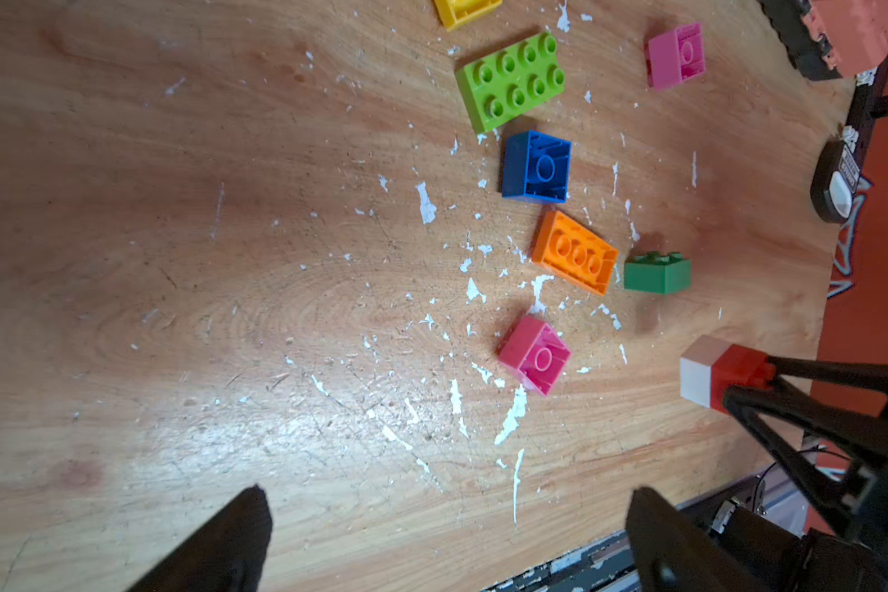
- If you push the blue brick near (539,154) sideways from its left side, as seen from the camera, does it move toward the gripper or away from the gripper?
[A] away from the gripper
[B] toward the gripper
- A
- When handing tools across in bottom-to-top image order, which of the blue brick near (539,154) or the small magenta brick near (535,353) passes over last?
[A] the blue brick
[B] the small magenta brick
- A
